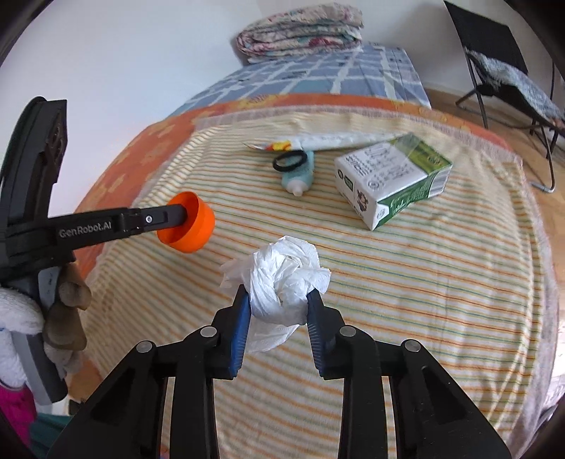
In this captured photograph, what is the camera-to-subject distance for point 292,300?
0.100 meters

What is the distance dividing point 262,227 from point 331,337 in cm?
14.9

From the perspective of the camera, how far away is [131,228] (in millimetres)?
116

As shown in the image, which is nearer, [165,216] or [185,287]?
[165,216]

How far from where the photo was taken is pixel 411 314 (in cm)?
13.5

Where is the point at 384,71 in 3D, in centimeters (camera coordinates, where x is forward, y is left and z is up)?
(51.3, -35.7, 54.9)

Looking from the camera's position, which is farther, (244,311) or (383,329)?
(383,329)

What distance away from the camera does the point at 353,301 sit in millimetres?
154

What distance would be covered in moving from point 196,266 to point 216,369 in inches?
6.20

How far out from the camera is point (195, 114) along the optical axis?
53.6cm

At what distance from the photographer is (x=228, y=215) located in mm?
234

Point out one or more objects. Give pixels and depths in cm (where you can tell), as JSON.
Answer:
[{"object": "carton", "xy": [391, 184], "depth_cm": 15.4}, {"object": "white wall", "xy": [123, 70]}]

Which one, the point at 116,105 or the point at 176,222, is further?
the point at 116,105

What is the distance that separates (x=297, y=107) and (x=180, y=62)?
0.875 meters

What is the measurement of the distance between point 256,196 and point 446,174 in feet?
0.671

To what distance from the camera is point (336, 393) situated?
4.68 inches

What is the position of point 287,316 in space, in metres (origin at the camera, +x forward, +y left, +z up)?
(0.099, -0.005, -0.039)

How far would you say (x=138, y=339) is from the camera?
6.94 inches
